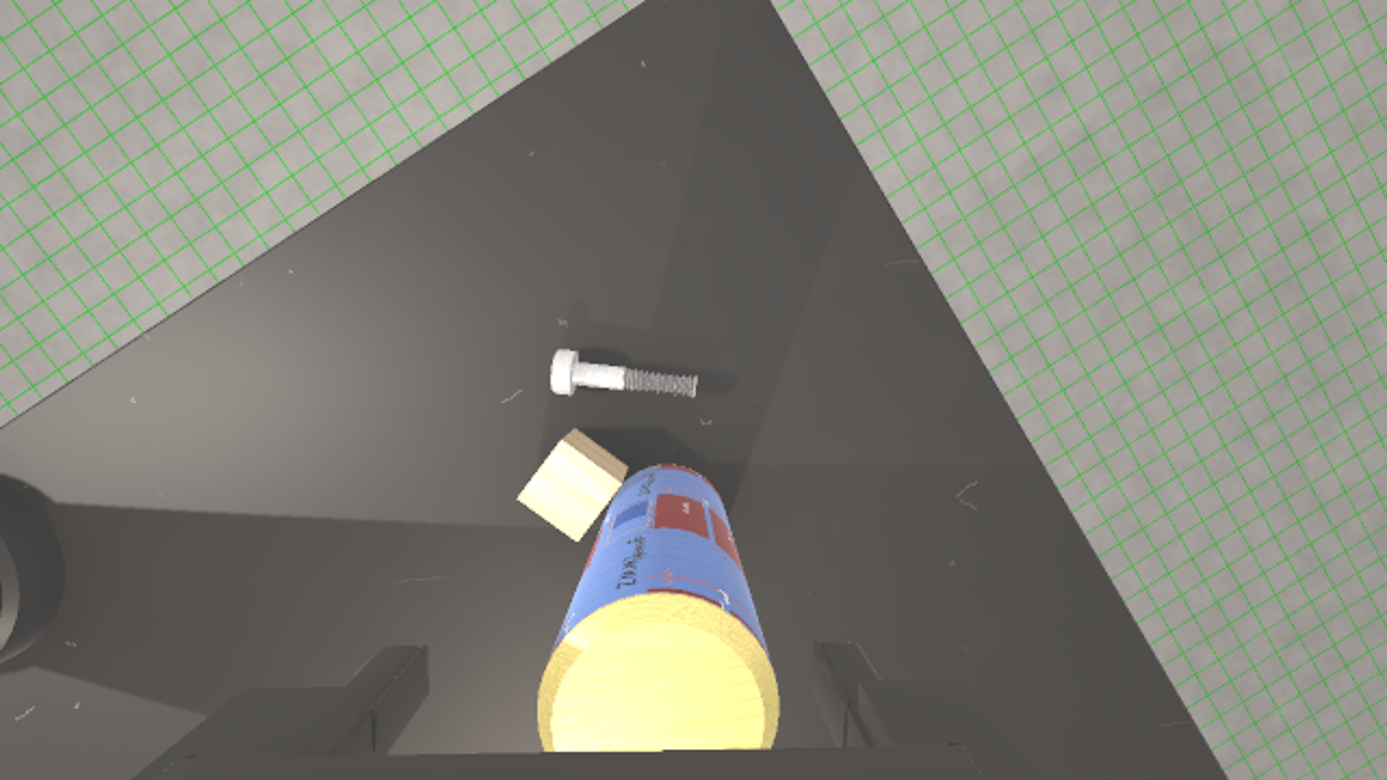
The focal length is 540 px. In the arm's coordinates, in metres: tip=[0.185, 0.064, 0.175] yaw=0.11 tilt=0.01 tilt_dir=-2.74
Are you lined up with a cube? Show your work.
Cube: at (575, 484)
Going straight down, the gripper lands at: (647, 510)
Gap right in the image ≈ -0.027 m
Gap up in the image ≈ 0.019 m
Image right, in the arm's axes = (cos(yaw), sin(yaw)) = (cos(0.11), sin(0.11)) = (0.994, 0.110)
Image up, in the arm's axes = (-sin(yaw), cos(yaw)) = (-0.110, 0.994)
Move = gap right · image right + gap up · image up = -0.027 · (0.994, 0.110) + 0.019 · (-0.110, 0.994) = (-0.029, 0.016) m
Goal = tip + move = (0.185, 0.064) + (-0.029, 0.016) = (0.156, 0.080) m
Distance to move = √((-0.029)² + 0.016²) = 0.033 m
Lined up (within 0.02 m)? 0.033 ≥ 0.02, so no
